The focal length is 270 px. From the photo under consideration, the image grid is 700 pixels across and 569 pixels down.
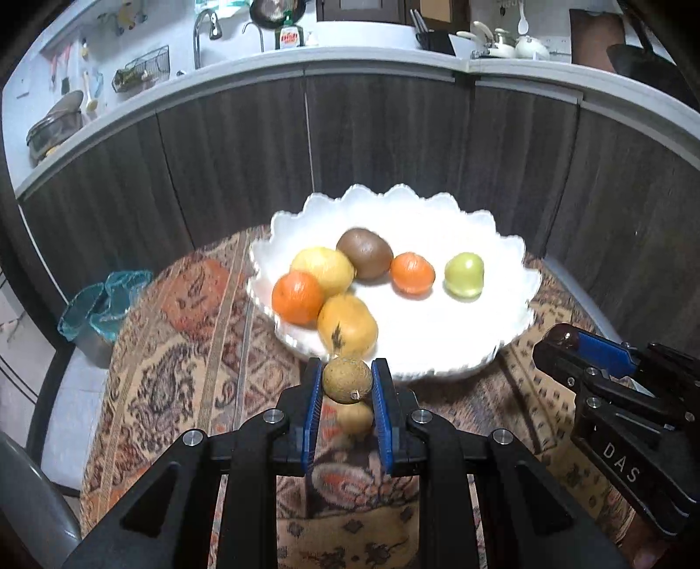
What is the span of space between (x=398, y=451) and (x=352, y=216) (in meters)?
0.325

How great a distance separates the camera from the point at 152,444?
0.162 m

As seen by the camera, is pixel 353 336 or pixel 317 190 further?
pixel 317 190

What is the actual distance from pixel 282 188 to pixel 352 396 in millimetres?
691

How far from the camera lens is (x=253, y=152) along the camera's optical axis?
600 mm

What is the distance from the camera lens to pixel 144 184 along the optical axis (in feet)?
1.883

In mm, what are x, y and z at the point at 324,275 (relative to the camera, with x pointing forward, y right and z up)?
(247, -20, 20)

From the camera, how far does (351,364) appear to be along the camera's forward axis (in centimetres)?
11.5

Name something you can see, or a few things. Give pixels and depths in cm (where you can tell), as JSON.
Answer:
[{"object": "small tan round fruit", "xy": [348, 379], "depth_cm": 11.0}, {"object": "white scalloped bowl", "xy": [503, 245], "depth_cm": 26.8}, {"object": "trash bin", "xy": [105, 302]}]

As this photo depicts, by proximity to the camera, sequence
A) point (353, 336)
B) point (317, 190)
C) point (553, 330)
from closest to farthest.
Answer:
point (553, 330)
point (353, 336)
point (317, 190)

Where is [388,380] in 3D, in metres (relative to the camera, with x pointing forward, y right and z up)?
(0.101, 0.016, -0.032)

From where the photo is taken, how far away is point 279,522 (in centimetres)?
13.1

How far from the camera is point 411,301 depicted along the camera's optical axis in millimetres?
280

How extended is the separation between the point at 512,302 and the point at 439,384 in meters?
0.107

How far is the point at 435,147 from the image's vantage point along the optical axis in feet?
2.142

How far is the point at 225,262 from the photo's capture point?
350 mm

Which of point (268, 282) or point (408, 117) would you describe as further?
point (408, 117)

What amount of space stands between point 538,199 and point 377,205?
36.9 cm
